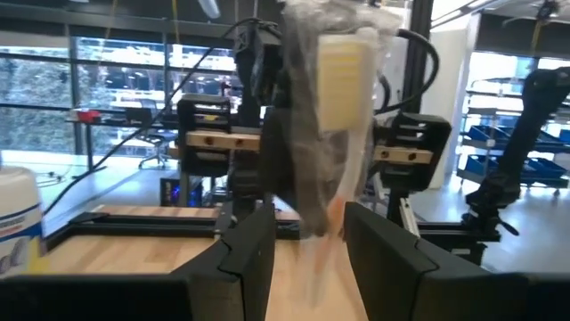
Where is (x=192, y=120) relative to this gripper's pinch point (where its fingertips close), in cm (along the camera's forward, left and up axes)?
(8.1, 7.2, 4.7)

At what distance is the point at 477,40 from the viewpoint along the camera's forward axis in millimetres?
4209

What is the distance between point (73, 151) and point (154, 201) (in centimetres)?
224.5

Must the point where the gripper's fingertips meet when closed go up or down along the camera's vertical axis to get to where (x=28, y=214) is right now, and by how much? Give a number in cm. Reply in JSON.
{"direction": "down", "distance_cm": 3.2}

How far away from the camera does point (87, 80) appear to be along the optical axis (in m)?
4.202

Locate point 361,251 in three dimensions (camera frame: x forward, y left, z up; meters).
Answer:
(0.088, -0.023, -0.027)

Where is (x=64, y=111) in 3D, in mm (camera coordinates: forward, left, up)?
(4264, 3324, 780)

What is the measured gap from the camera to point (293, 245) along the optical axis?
63.4cm

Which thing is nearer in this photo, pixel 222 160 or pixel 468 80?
pixel 222 160

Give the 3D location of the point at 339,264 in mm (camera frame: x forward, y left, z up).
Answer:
(569, -105, -200)

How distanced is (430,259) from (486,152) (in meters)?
4.614

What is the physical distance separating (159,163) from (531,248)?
183.79 inches

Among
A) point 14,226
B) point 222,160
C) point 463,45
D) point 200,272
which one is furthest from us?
point 463,45

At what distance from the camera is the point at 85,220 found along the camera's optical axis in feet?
2.106

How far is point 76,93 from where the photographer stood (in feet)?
13.850

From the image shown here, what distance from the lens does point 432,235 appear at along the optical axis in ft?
2.278

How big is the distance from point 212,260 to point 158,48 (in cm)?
481.0

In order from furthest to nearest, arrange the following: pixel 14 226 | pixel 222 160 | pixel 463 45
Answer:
pixel 463 45 > pixel 14 226 > pixel 222 160

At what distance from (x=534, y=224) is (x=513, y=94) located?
1.826 metres

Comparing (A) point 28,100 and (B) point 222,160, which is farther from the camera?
(A) point 28,100

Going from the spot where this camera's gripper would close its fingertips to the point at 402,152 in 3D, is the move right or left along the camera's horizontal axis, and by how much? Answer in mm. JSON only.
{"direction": "right", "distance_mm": 72}

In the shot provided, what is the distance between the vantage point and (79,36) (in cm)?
408.1

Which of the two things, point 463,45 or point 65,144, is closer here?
point 463,45

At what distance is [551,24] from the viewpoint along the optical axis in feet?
13.955

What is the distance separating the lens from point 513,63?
421.4 cm

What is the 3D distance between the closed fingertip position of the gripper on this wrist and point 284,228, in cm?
57.4

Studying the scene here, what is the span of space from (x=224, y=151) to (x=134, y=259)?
450 millimetres
